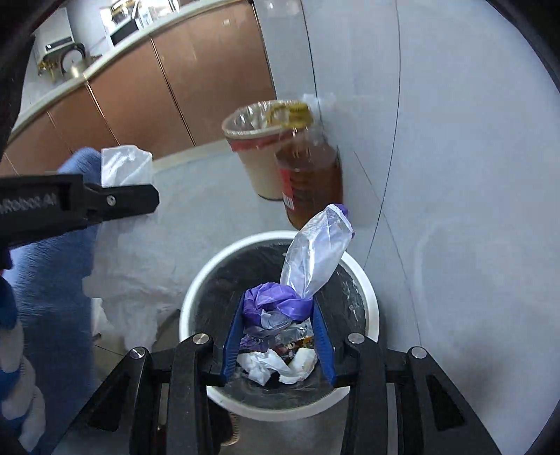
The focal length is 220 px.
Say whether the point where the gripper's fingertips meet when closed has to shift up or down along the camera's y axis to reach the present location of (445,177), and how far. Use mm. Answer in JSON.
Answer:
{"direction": "up", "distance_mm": 83}

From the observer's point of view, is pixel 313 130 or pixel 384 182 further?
pixel 313 130

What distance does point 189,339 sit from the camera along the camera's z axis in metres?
0.076

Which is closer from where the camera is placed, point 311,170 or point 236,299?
point 236,299

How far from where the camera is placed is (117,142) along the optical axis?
33.88 inches

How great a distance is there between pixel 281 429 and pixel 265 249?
0.395 m

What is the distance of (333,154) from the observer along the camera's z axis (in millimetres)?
478

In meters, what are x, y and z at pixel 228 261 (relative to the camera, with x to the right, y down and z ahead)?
(-0.071, 0.026, 0.315)

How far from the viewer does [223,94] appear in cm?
75.5

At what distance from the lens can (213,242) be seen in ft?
2.268

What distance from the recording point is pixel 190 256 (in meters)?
0.676

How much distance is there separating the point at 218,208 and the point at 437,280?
0.753m

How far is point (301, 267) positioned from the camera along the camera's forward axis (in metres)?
0.123

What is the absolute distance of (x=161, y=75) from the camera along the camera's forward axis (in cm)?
62.6

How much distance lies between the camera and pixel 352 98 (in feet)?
0.889

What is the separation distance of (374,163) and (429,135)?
14.8 cm

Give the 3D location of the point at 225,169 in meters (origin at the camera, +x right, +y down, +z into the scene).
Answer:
(-0.231, -0.342, 0.926)

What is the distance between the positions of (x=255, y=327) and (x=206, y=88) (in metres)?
0.989

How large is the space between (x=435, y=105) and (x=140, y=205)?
0.658 feet

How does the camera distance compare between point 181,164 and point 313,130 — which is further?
point 181,164

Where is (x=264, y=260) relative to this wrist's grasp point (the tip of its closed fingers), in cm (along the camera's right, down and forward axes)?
(-1.9, -1.1, 20.8)

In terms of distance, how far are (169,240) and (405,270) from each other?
76.6 centimetres

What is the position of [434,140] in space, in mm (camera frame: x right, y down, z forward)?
(114, -75, 111)

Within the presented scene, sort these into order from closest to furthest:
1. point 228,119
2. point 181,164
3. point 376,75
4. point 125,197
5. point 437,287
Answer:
1. point 125,197
2. point 437,287
3. point 376,75
4. point 228,119
5. point 181,164

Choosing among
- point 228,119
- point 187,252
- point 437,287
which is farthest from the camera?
point 187,252

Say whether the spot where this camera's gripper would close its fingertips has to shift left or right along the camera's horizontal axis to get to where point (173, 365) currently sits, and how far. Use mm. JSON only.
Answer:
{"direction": "left", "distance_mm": 37}

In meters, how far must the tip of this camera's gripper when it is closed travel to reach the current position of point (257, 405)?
0.149
